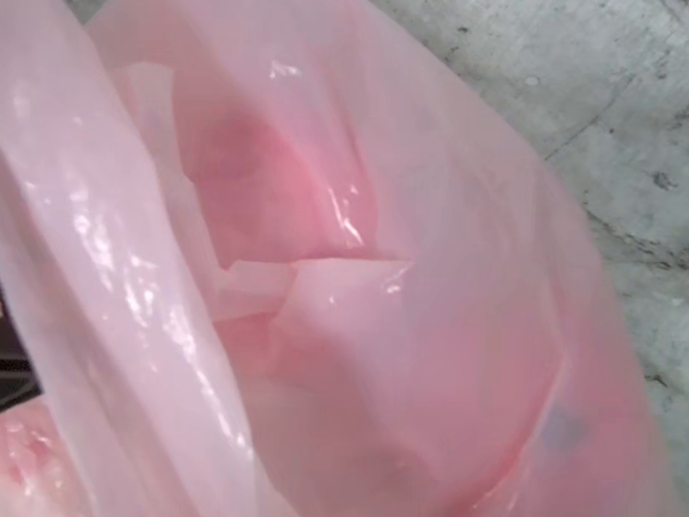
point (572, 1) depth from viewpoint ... 258 mm.
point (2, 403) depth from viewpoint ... 108 mm.
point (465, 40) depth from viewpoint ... 249 mm.
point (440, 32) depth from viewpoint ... 249 mm.
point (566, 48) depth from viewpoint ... 251 mm.
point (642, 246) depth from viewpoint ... 230 mm.
